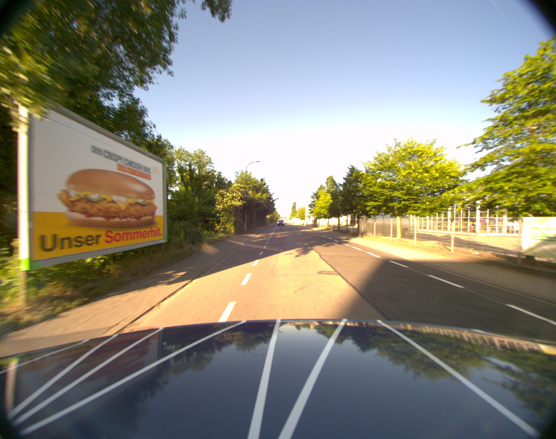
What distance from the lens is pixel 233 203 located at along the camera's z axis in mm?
17591

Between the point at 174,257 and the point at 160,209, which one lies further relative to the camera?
the point at 174,257

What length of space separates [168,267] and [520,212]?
39.3ft

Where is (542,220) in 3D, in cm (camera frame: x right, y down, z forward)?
(914, -5, 678)

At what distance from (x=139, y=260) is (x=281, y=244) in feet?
26.8

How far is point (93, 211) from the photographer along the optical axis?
4.21 meters

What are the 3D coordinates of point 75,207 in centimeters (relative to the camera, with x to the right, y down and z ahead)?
(-394, -27, 378)

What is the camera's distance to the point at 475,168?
7.38 metres

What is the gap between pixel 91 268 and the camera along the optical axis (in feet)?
14.3

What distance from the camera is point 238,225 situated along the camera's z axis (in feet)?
63.1

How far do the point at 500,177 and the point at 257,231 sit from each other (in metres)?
21.6

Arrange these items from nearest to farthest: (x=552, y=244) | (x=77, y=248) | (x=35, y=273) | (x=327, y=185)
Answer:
1. (x=35, y=273)
2. (x=77, y=248)
3. (x=552, y=244)
4. (x=327, y=185)

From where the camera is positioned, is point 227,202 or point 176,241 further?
point 227,202

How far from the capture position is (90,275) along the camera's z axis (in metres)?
4.31

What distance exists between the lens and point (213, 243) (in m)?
12.3

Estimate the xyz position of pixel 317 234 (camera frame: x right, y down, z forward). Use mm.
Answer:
(4385, 1436, 22376)

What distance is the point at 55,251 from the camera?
136 inches

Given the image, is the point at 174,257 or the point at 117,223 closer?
the point at 117,223

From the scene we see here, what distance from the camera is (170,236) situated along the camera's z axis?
25.4ft

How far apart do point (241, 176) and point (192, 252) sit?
15.0 meters

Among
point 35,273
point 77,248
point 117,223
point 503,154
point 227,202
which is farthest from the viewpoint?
point 227,202

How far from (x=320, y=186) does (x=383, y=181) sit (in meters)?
47.2

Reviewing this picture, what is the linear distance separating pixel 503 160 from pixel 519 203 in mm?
1536
